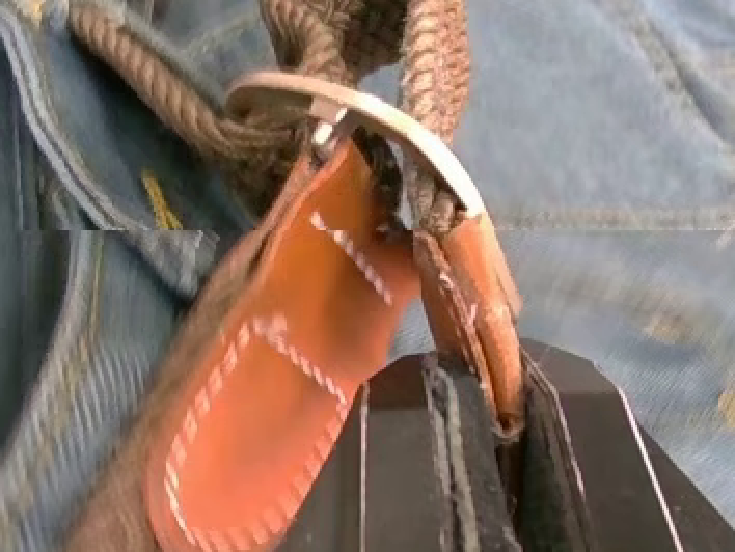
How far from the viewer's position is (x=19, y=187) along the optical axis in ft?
0.590

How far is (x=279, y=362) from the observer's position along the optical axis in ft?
0.389

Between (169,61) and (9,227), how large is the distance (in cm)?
4.8

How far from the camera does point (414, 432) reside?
7.2cm

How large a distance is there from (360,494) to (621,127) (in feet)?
0.817

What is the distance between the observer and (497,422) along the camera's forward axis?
78mm

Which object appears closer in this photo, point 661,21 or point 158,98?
point 158,98

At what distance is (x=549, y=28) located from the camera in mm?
307

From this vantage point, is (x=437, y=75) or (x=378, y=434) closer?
(x=378, y=434)

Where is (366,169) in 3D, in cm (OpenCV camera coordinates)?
(0.0, -1.4, 11.2)

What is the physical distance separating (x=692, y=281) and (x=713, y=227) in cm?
3.2

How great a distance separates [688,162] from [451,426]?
24.6 centimetres

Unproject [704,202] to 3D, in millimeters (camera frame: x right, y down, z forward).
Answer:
(116, -25, 277)

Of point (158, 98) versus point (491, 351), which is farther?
point (158, 98)

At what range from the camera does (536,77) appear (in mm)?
287

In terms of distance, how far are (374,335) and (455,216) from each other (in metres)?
0.037

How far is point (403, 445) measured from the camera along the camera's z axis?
0.071 metres

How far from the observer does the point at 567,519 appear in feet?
0.209

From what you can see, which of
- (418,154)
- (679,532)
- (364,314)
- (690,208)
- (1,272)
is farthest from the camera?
(690,208)

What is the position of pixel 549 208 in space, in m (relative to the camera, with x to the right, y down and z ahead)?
(0.055, -0.020, 0.249)

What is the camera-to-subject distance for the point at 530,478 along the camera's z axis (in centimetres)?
7.3

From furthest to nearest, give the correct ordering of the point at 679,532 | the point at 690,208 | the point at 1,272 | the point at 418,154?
the point at 690,208 > the point at 1,272 > the point at 418,154 > the point at 679,532
